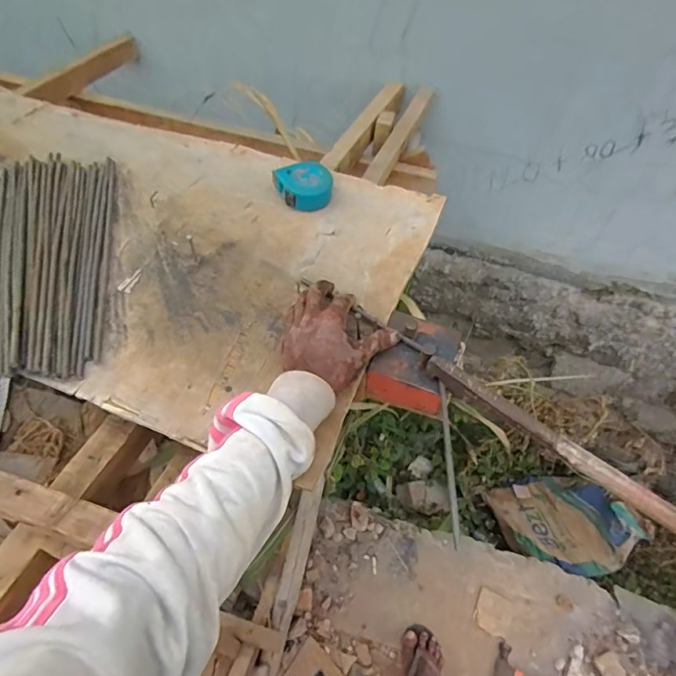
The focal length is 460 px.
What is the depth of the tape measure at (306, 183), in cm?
71.3
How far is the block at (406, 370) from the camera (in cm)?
56.0
